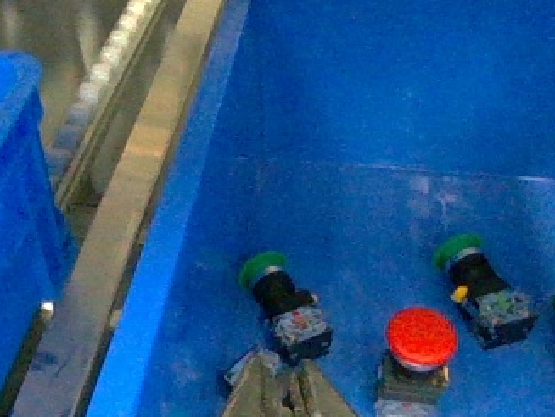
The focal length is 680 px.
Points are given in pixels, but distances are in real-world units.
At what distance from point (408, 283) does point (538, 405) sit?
124 mm

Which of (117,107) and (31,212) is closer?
(31,212)

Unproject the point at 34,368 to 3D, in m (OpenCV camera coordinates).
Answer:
(-0.137, 0.091, 0.370)

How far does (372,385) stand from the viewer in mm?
436

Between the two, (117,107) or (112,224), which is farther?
(117,107)

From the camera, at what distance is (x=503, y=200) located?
597 mm

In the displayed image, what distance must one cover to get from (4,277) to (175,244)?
141 mm

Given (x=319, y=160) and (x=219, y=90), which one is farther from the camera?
(x=319, y=160)

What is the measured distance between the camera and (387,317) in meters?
0.49

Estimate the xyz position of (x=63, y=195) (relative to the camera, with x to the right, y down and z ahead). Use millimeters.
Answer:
(-169, -10, 524)

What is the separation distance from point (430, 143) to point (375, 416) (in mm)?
269

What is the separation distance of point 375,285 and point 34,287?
0.812 feet

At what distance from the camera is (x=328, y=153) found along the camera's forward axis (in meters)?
0.62

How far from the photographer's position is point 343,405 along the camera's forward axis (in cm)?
8.6

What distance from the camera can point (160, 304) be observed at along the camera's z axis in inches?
11.05

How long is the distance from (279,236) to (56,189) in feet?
0.60

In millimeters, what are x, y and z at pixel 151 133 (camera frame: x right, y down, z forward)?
(-106, -63, 565)

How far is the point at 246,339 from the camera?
0.47 meters

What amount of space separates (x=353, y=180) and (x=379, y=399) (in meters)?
0.25

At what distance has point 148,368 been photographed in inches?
10.17

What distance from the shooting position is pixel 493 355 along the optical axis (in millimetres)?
473
